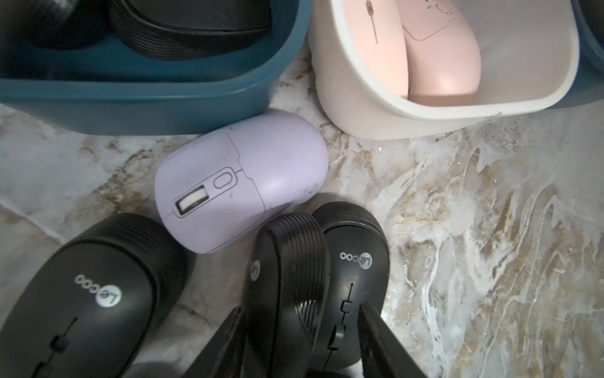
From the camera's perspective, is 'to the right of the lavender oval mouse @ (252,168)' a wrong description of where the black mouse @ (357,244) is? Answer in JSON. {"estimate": "no"}
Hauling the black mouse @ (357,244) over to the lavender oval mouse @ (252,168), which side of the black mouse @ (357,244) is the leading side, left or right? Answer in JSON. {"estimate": "left"}
